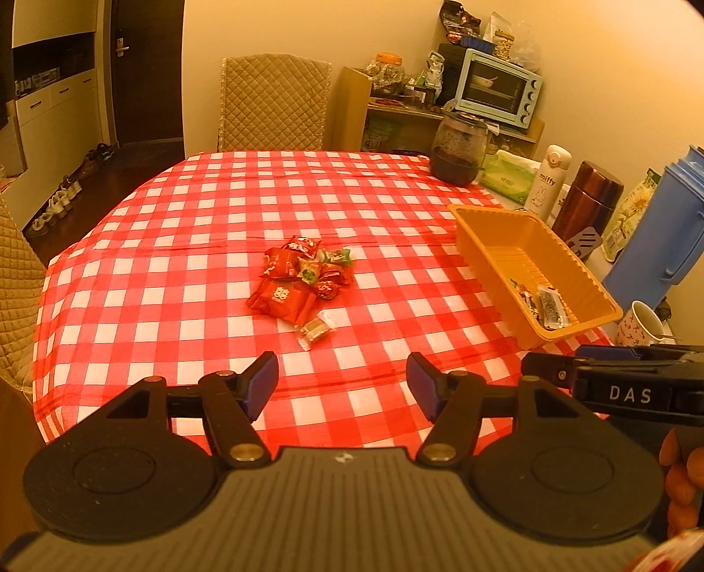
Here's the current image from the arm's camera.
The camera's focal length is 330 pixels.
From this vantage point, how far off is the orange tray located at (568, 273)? 0.461 meters
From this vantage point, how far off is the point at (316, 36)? 1.163 meters
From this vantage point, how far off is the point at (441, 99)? 1.294 meters
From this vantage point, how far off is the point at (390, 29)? 1.190 meters
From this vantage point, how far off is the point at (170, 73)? 2.217 meters
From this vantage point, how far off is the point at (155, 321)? 0.333 meters
